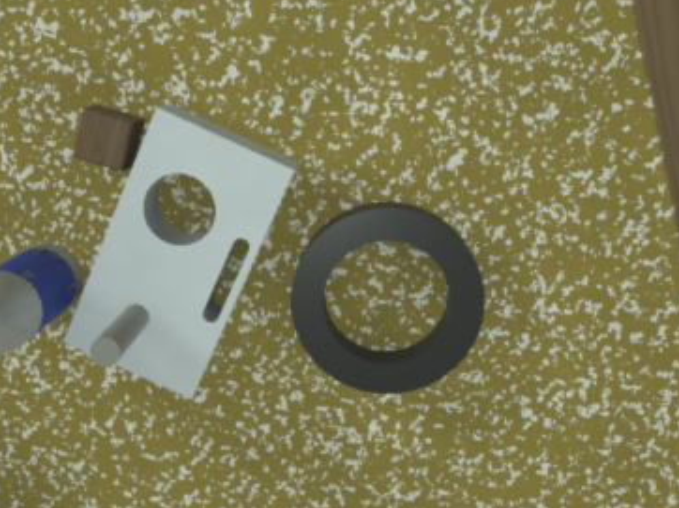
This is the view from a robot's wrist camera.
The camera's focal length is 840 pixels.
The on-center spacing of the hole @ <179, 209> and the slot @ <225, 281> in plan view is 0.05 m.
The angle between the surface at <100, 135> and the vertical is 90°.
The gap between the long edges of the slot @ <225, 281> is 0.01 m.
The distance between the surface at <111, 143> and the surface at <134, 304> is 0.09 m.
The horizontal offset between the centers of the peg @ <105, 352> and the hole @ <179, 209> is 0.07 m.
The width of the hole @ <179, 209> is 0.04 m.
